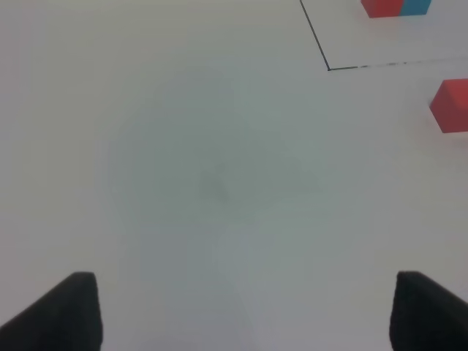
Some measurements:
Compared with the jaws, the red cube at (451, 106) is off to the right.
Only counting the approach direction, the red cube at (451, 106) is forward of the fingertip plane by 343 millimeters.
